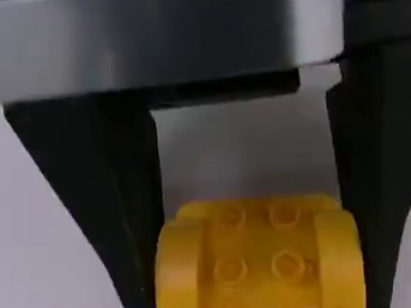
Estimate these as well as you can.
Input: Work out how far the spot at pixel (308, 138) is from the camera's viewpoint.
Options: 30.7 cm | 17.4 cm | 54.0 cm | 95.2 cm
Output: 17.4 cm
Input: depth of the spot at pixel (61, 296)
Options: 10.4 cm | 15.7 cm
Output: 15.7 cm
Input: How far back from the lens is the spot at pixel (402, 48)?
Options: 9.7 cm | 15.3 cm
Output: 9.7 cm
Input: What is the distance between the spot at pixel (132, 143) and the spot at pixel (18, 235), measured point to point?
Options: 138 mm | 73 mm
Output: 73 mm
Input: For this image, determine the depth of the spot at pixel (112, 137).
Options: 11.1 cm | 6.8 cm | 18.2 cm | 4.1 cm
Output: 11.1 cm
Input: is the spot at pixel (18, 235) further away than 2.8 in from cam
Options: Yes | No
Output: Yes
